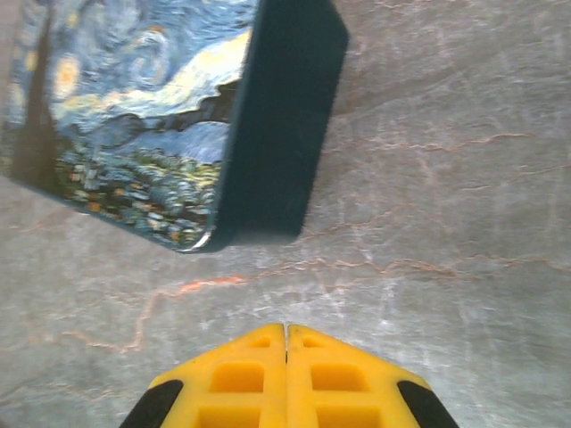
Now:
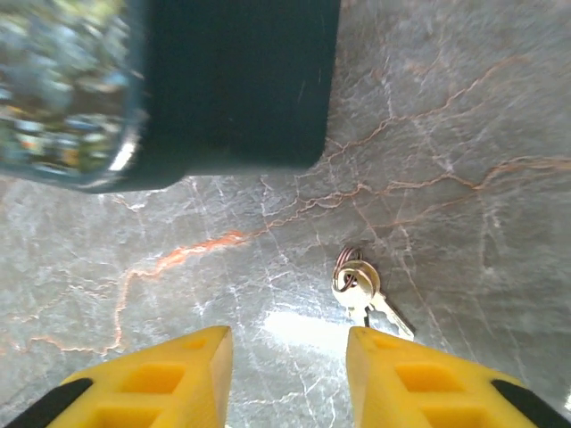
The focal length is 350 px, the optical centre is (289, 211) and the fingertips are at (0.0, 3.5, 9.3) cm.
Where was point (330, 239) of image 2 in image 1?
[297, 289]
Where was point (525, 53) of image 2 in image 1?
[412, 202]
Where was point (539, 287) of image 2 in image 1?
[409, 335]
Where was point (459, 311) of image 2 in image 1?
[366, 345]
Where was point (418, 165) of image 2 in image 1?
[353, 253]
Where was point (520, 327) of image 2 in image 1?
[397, 358]
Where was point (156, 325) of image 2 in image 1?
[170, 332]
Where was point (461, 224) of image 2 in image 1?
[372, 292]
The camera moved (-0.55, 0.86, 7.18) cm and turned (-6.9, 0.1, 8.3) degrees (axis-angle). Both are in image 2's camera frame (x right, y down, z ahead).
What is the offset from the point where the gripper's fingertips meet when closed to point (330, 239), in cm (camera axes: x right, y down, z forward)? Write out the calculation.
In image 1: (297, 289)
Lens distortion: small
With the camera's turn undone = (297, 289) rotated by (6.9, -0.1, -8.3) degrees = (304, 244)
Disparity in x = 304 - 330 = -26 px
Pixels from centre = 304 - 289 = 15 px
Depth = (focal length × move right - pixels from centre × move ahead) / disparity = (350 × (-0.55) - 15 × 7.18) / (-26) = (-192.5 - 107.7) / (-26) = -300.2 / (-26) = 11.5 cm
Right of the camera = (x - centre x) × depth / focal length = (330 - 289) × 11.5 / 350 = 1.3 cm
Down from the camera = (y - centre y) × depth / focal length = (239 - 211) × 11.5 / 350 = 0.9 cm
From the fingertips = (right, down, depth) - fingertips = (1.3, 0.9, 11.5) - (0.0, 3.5, 9.3) = (1.3, -2.6, 2.2) cm
If I closed now, would that point be between the fingertips? no
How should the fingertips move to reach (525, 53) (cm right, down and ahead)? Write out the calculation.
In image 1: (412, 202)
Lens distortion: small
With the camera's turn undone = (412, 202) rotated by (6.9, -0.1, -8.3) degrees = (407, 142)
Disparity in x = 407 - 525 = -118 px
Pixels from centre = 407 - 289 = 118 px
Depth = (focal length × move right - pixels from centre × move ahead) / disparity = (350 × (-0.55) - 118 × 7.18) / (-118) = (-192.5 - 847.24) / (-118) = -1039.74 / (-118) = 8.8 cm
Right of the camera = (x - centre x) × depth / focal length = (525 - 289) × 8.8 / 350 = 5.9 cm
Down from the camera = (y - centre y) × depth / focal length = (53 - 211) × 8.8 / 350 = -4.0 cm
From the fingertips = (right, down, depth) - fingertips = (5.9, -4.0, 8.8) - (0.0, 3.5, 9.3) = (5.9, -7.5, -0.5) cm
If I closed now, would that point be between the fingertips? no
